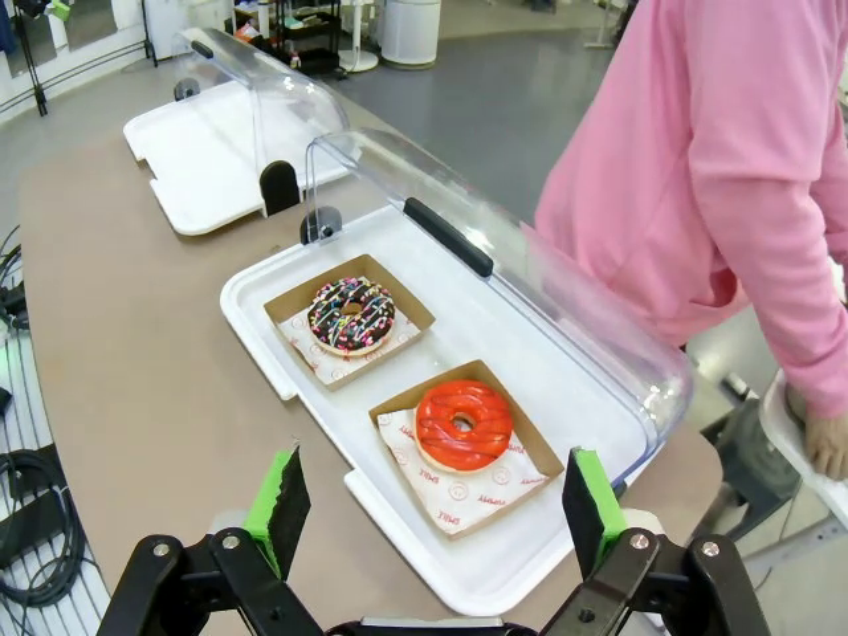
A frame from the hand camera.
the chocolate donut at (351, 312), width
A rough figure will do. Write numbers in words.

Nine centimetres

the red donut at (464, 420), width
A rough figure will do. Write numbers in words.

Nine centimetres

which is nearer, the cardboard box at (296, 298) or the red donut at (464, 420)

The red donut

